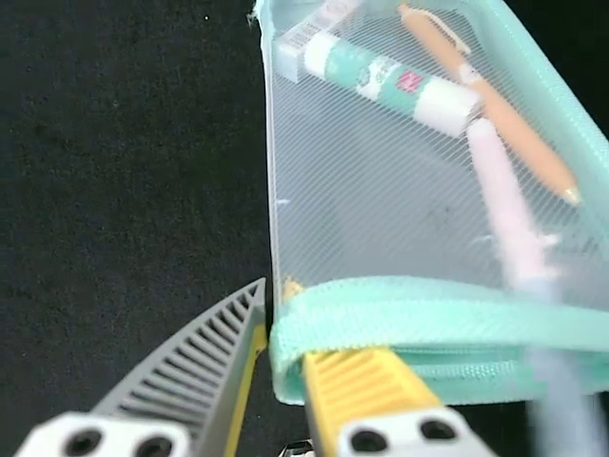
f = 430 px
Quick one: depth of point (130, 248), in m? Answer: 0.264 metres
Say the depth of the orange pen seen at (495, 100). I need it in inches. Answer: 7.8 inches
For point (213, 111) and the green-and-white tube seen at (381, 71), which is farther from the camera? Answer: point (213, 111)
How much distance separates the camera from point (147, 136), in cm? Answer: 25.4 centimetres
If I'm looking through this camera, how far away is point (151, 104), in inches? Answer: 9.9 inches
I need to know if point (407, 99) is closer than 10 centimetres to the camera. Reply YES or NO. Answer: NO
